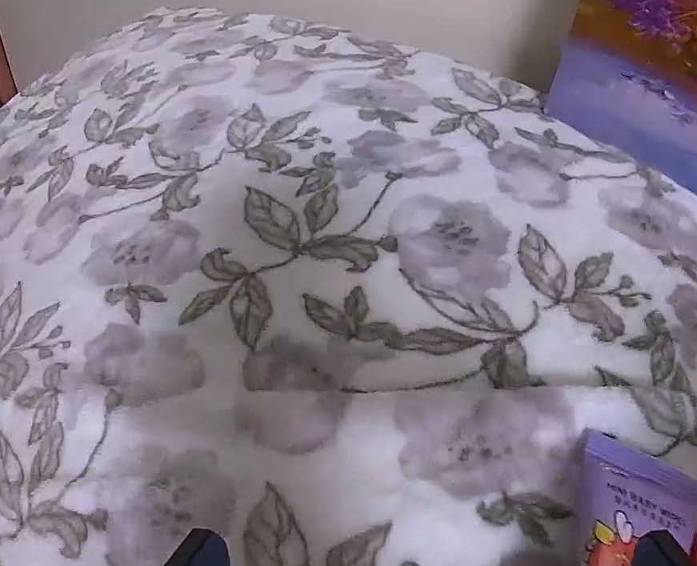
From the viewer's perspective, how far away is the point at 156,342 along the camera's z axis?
0.221 m

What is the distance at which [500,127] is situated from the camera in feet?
1.048

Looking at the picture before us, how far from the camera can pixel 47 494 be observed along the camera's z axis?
177 millimetres

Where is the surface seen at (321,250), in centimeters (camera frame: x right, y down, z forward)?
(-1.4, -1.7, 25.2)

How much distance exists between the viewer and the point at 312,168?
0.293 metres

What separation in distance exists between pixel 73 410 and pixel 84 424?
0.037ft

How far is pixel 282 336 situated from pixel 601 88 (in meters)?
0.272

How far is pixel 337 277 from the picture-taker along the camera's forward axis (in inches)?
9.45

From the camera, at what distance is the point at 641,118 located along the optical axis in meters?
0.288

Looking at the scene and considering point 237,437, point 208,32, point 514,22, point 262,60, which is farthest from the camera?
point 208,32

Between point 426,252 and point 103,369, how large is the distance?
0.170 m

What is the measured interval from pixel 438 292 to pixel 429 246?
30 mm

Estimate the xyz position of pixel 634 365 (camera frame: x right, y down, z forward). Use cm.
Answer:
(13.6, 3.5, 20.4)

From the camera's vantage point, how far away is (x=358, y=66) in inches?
14.78

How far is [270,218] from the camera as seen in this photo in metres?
0.268

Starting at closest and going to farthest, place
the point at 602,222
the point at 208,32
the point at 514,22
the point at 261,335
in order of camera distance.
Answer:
the point at 261,335 < the point at 602,222 < the point at 514,22 < the point at 208,32

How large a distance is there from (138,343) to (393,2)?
1.205ft

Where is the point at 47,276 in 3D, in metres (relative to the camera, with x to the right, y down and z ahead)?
(-0.181, -0.014, 0.256)

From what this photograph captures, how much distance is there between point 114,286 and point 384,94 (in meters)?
0.224

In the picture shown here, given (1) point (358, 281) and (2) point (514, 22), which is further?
(2) point (514, 22)

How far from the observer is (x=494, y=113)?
0.331 meters

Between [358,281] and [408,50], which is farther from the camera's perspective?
[408,50]
